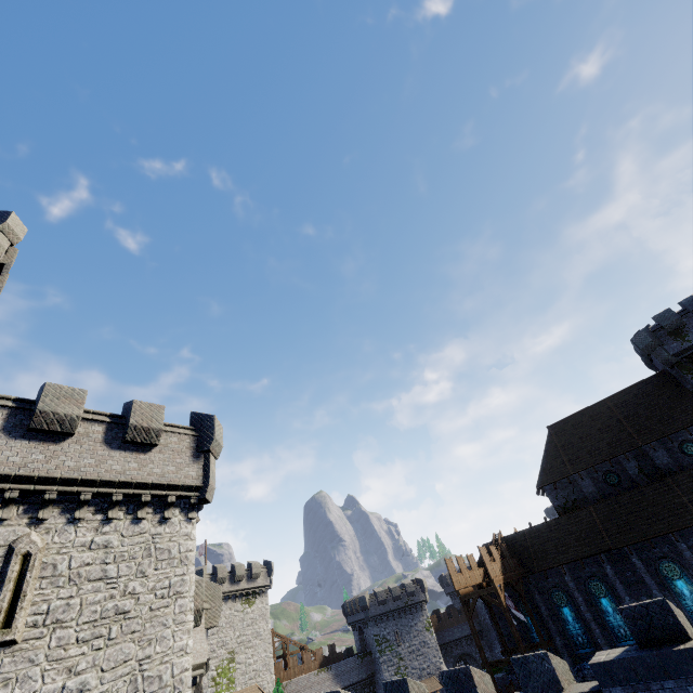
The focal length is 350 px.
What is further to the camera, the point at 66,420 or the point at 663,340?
the point at 663,340

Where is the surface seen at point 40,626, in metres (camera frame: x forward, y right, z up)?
(10.04, -8.86, -8.11)

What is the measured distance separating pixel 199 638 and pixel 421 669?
49.1 meters

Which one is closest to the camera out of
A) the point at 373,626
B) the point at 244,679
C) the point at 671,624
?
the point at 671,624

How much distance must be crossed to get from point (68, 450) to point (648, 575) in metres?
35.8

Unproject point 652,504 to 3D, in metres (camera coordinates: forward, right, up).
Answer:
(26.28, 23.20, -11.95)

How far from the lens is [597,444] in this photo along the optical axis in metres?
32.0

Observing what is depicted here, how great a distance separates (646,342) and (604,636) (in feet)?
77.3

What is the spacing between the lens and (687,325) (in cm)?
2955

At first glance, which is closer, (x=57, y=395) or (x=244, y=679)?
(x=57, y=395)

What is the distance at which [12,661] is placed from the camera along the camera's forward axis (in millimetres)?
9336

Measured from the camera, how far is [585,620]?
1033 inches

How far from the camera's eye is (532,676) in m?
11.5

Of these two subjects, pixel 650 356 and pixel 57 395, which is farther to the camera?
pixel 650 356

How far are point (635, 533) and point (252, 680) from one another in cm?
4332

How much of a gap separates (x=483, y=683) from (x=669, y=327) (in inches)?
1258

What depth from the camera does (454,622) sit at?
5678 centimetres

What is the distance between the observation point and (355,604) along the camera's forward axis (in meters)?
54.3

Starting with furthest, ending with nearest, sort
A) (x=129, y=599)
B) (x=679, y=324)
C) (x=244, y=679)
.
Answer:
(x=244, y=679), (x=679, y=324), (x=129, y=599)

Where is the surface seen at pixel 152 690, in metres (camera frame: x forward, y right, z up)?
(10.89, -6.11, -10.81)

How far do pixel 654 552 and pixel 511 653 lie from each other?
12806 mm

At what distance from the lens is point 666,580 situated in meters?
24.2

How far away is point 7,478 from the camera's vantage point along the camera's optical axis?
36.3ft
